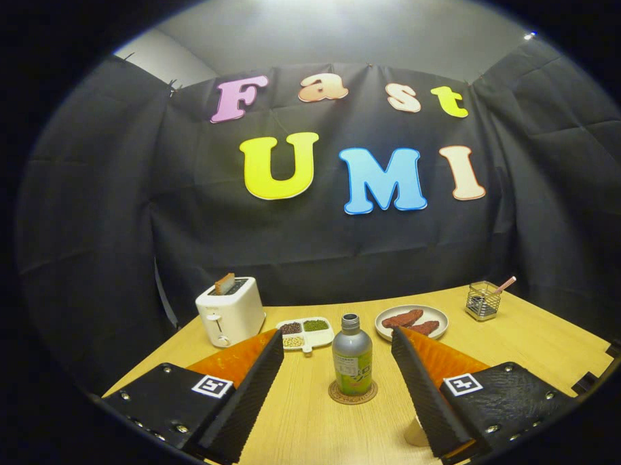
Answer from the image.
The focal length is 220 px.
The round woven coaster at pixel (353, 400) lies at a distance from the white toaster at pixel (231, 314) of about 316 mm.
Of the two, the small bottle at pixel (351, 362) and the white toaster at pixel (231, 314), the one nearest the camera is the small bottle.
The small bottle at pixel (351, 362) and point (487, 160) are 1097 mm apart.
